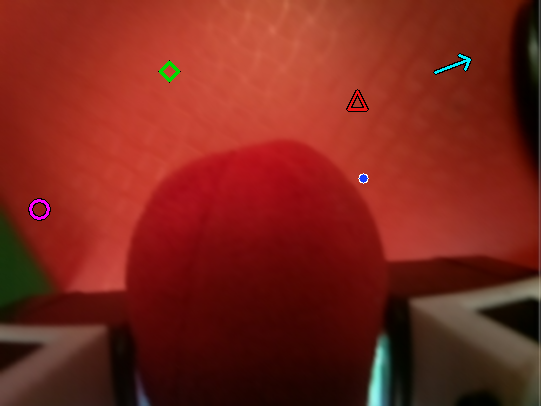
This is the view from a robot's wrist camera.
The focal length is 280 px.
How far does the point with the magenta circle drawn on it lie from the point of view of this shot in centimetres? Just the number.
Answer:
9.6
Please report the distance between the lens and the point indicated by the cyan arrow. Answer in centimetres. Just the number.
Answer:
8.8
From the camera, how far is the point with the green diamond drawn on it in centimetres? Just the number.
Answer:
9.0
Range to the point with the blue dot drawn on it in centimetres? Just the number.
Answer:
9.5
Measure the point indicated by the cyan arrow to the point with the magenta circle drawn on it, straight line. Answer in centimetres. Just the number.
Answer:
16.1
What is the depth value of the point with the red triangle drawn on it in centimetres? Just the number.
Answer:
9.1
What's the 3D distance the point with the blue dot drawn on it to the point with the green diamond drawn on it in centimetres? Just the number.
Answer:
7.4
